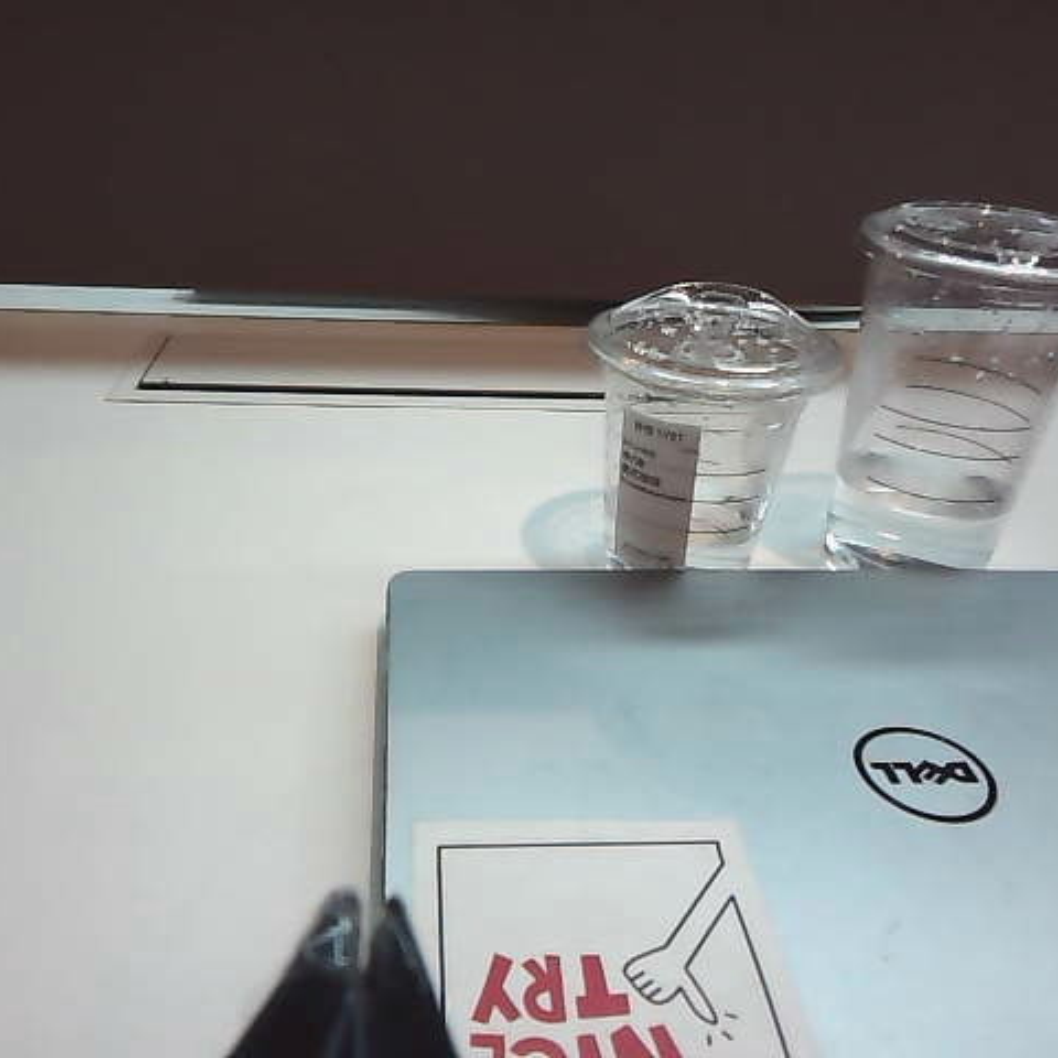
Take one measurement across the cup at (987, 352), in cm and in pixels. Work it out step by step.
Physical size ≈ 14.2 cm
Edge pixels: (963, 564), (1005, 207)
Size in pixels = √((1005 - 963)² + (564 - 207)²) = 359 px
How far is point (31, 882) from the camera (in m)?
0.280
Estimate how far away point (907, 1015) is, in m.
0.235
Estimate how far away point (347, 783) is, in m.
0.318
